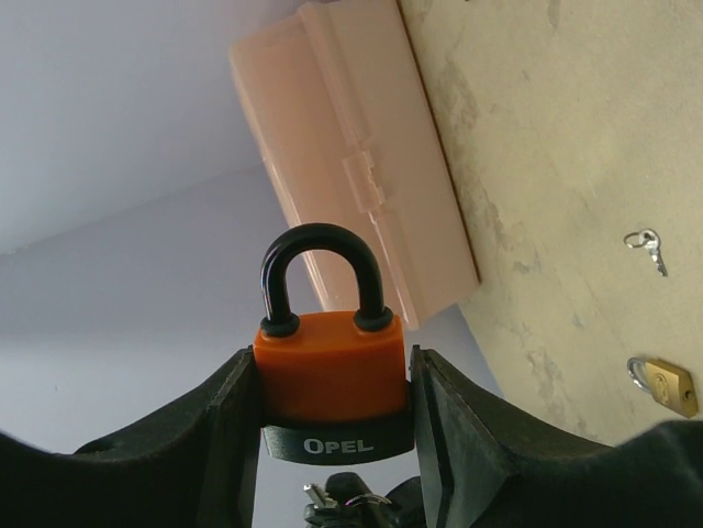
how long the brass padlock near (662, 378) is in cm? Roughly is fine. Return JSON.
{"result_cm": 6}
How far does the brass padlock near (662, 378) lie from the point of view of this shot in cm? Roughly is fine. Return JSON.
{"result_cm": 35}
